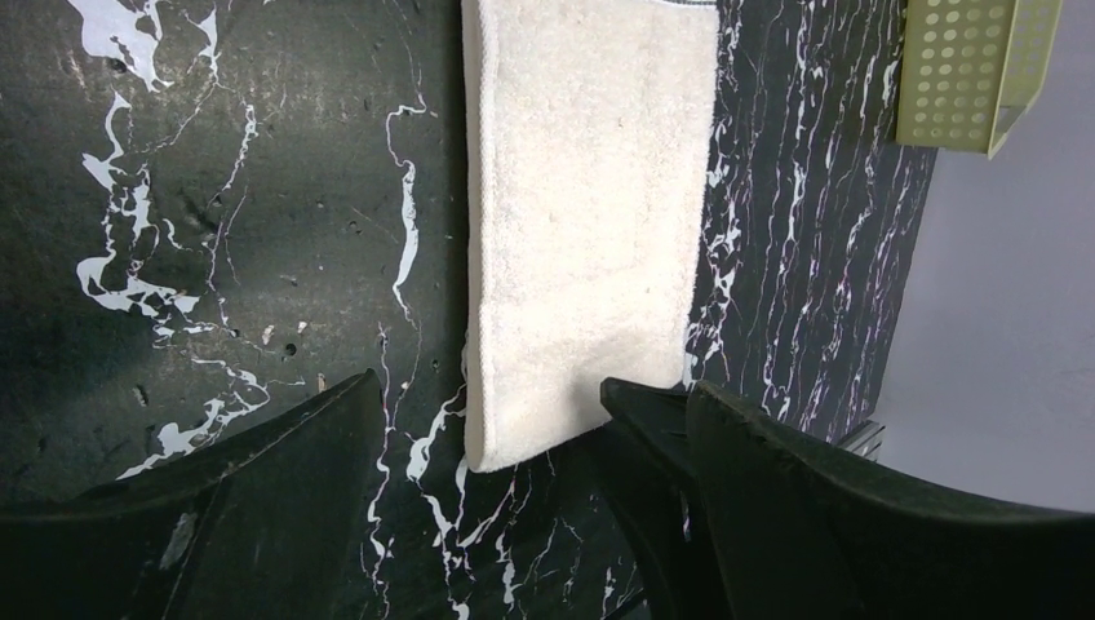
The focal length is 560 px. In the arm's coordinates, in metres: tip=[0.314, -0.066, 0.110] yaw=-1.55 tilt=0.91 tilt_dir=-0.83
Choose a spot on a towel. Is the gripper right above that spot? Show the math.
Towel: at (488, 382)
Going straight down, the gripper lands at: (361, 307)
Gap right in the picture ~ 0.046 m
Gap up in the picture ~ -0.040 m
Picture right, in the arm's axes = (cos(yaw), sin(yaw)) = (cos(-1.55), sin(-1.55)) = (0.021, -1.000)
Picture up, in the arm's axes = (-sin(yaw), cos(yaw)) = (1.000, 0.021)
Move = gap right * picture right + gap up * picture up = 0.046 * (0.021, -1.000) + (-0.040) * (1.000, 0.021) = (-0.039, -0.047) m
New position = tip + move = (0.314, -0.066) + (-0.039, -0.047) = (0.275, -0.113) m
Distance to move = sqrt((-0.039)**2 + (-0.047)**2) = 0.061 m
Lined up (within 0.02 m)? 0.061 >= 0.02, so no
